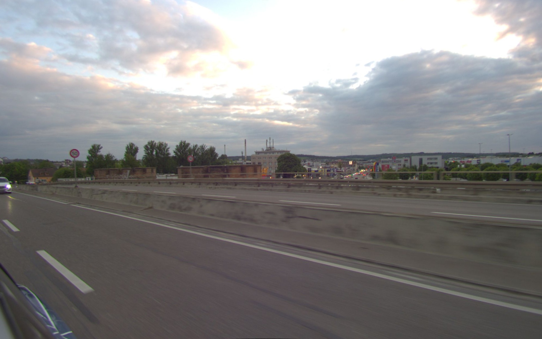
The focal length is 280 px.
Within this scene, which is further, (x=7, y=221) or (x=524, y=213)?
(x=7, y=221)

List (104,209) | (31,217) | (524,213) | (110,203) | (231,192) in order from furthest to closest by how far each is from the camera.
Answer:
(231,192), (110,203), (104,209), (31,217), (524,213)

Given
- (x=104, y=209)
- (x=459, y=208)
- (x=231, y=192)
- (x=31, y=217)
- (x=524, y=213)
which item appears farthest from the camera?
(x=231, y=192)

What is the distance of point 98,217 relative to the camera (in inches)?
394

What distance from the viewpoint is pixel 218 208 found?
27.3 feet

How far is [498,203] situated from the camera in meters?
10.4

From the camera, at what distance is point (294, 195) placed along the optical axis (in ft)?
51.1

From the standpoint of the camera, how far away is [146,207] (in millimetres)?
11256

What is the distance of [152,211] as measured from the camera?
1059 centimetres

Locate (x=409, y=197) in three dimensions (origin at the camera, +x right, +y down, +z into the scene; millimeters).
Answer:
(6515, 1276, 12828)

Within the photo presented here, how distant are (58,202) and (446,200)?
66.9 ft

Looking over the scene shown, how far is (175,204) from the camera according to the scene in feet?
32.4

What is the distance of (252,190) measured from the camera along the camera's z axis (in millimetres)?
19645

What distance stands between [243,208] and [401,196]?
8871 millimetres

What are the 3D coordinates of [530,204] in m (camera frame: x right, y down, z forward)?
(9.27, 1.22, 9.89)

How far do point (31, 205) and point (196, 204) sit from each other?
39.1ft

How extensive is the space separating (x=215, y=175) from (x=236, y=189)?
3690mm

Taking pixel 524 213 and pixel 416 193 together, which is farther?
pixel 416 193

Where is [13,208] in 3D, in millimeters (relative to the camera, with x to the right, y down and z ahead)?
(-12676, 1916, 14099)

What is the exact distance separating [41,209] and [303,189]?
13499mm

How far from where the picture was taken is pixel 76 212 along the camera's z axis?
11.6m

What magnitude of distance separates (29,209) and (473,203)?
19.0m
